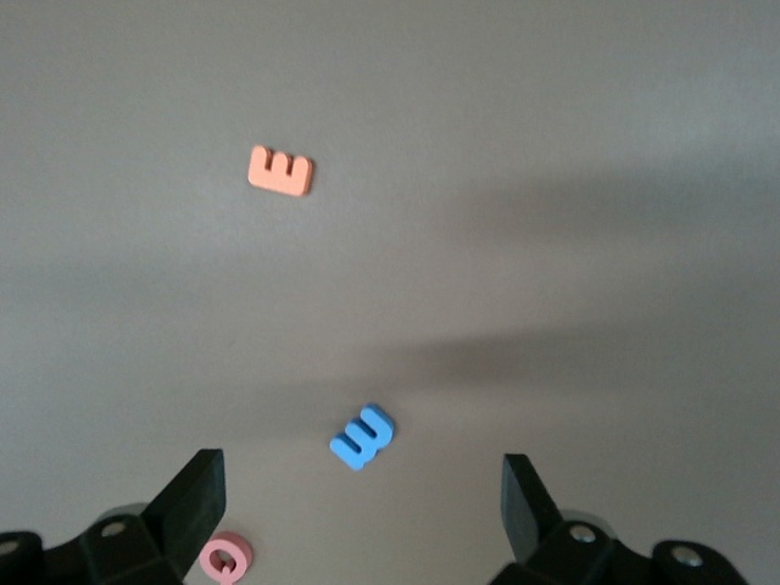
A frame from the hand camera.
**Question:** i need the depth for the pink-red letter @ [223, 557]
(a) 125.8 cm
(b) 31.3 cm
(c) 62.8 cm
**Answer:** b

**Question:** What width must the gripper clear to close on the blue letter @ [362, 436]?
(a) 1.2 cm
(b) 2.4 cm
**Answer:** b

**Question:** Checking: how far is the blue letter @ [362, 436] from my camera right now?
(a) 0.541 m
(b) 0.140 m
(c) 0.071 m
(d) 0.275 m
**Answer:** d

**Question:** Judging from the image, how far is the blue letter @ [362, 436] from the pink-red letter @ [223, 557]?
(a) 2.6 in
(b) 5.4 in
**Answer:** b

